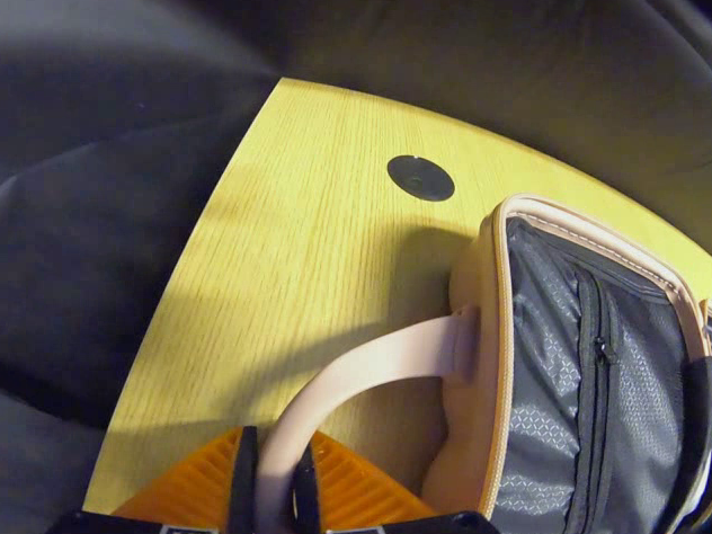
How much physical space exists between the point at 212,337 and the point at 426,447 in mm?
141

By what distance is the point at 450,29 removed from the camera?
0.766ft

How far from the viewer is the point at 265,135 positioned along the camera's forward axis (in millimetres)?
276

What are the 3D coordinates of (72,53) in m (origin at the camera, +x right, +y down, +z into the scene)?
(-0.195, -0.189, 0.159)

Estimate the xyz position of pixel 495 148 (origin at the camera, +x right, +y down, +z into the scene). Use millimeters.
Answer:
(155, -142, 350)

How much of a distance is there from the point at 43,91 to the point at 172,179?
6.04 inches

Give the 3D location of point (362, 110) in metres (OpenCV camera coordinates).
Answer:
(0.013, -0.169, 0.318)

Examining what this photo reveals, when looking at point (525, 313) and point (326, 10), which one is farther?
point (326, 10)

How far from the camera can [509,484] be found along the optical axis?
0.399 ft

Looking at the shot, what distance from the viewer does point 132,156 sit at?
0.266 metres

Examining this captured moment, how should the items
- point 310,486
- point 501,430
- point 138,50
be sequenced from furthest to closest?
point 138,50
point 501,430
point 310,486

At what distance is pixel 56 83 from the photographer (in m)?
0.169

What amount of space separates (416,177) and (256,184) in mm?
132

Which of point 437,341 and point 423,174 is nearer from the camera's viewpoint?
point 437,341

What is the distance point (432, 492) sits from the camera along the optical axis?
5.60 inches

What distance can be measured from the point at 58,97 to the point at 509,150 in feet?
1.427

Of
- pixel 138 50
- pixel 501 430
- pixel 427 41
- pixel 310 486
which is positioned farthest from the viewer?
pixel 427 41

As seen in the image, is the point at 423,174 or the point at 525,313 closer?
the point at 525,313

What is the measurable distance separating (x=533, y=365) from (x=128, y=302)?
0.913 feet

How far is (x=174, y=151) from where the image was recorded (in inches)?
11.31

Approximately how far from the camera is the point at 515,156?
0.355 metres

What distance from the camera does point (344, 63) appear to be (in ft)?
0.959

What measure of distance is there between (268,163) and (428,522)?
0.870ft
